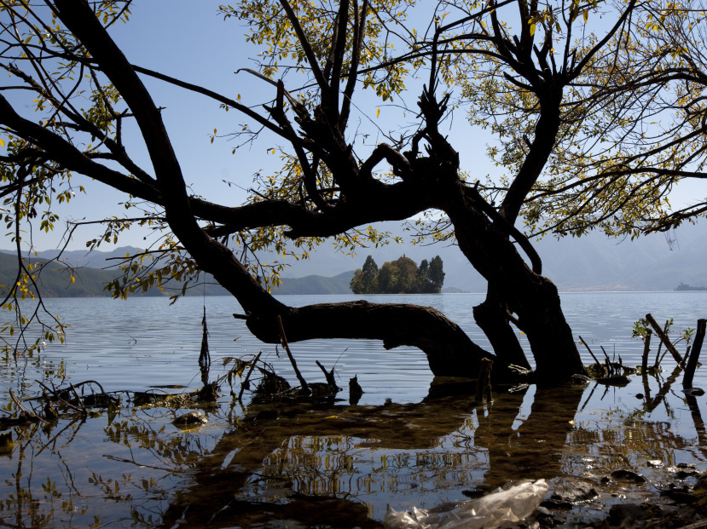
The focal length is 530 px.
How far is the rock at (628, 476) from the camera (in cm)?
559.8
